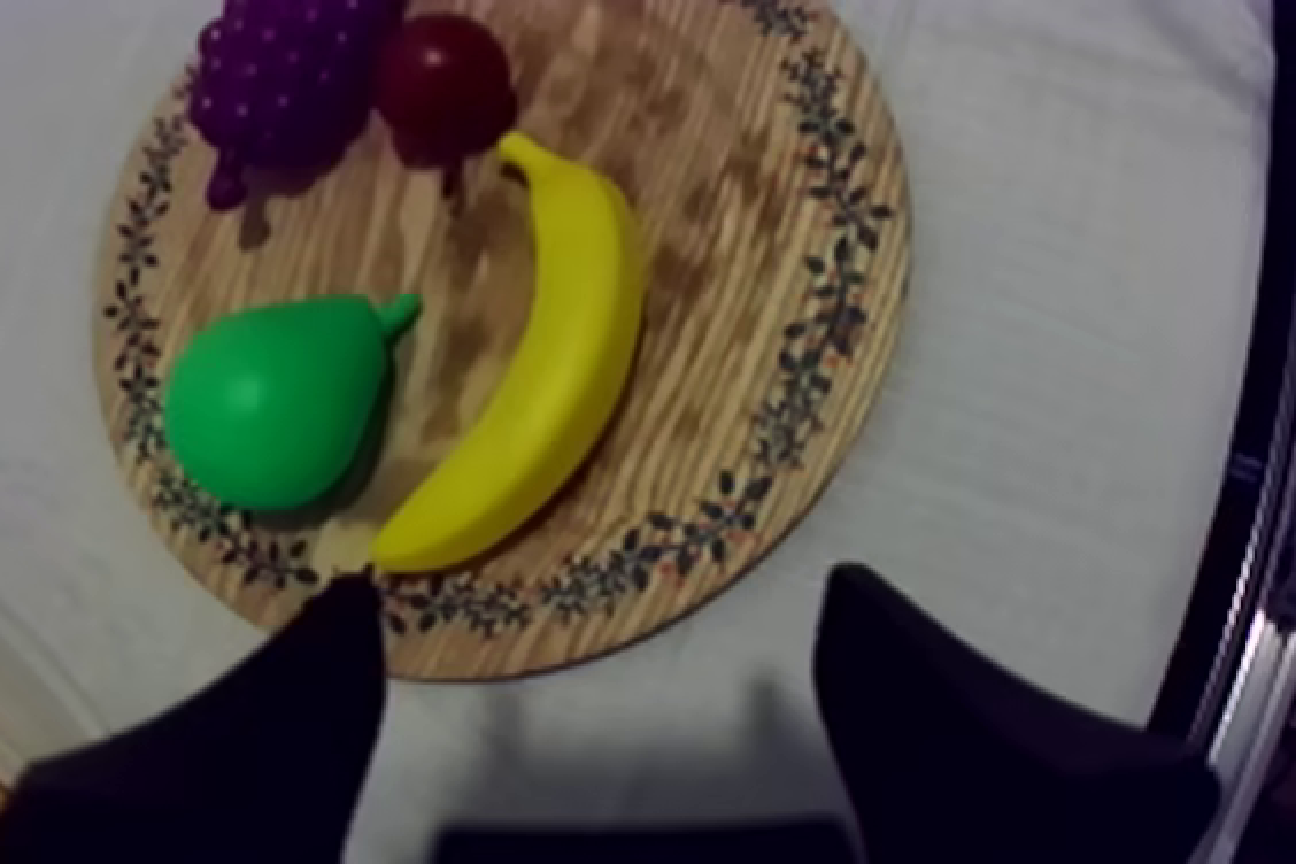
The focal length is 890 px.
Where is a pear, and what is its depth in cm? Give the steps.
Pixel: (276, 403)
Edge pixels: (290, 302), (290, 515)
Size in pixels = 515 - 302 = 213 px
Real size ≈ 7.3 cm
Depth = focal length · real size / size in pixels = 890 · 7.3 / 213 = 30.5 cm
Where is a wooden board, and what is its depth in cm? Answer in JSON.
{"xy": [736, 276], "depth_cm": 30.4}
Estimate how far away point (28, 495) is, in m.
0.36
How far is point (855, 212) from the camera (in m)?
0.29
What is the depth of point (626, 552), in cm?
29.1
